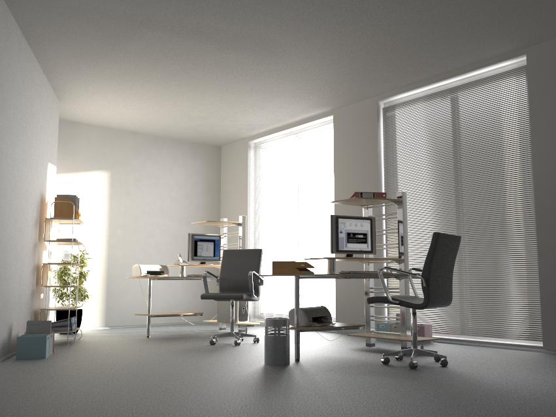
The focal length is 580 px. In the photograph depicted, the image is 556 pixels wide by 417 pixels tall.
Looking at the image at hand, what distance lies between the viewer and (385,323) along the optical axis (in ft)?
21.6

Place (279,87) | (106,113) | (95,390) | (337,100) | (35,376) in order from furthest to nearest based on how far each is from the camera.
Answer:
(106,113) → (337,100) → (279,87) → (35,376) → (95,390)

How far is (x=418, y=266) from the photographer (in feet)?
21.9

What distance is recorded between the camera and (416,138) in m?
6.84

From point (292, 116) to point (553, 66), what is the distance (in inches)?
145

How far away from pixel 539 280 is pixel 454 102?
219 centimetres

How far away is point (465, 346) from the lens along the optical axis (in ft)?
19.3

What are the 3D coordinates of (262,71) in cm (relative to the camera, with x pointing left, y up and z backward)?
(17, 153, -646)

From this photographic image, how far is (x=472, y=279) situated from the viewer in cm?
611

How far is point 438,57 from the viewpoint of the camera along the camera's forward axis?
6.02 m

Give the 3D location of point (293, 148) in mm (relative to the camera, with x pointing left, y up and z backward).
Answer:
(-231, 913, -8841)

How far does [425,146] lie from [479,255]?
4.79 feet

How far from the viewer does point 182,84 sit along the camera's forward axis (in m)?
6.92

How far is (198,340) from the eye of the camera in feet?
21.9

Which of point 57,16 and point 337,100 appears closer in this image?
point 57,16

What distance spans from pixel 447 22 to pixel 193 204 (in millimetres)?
5576

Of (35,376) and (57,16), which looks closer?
(35,376)

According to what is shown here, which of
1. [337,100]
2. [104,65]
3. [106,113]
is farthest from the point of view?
[106,113]

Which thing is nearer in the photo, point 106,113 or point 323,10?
point 323,10

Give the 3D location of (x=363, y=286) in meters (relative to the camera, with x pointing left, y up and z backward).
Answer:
(-1.07, -0.98, -7.23)

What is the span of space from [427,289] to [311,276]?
1025 millimetres

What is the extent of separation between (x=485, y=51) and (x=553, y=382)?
11.3 ft

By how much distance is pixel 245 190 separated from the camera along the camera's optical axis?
9.43 meters
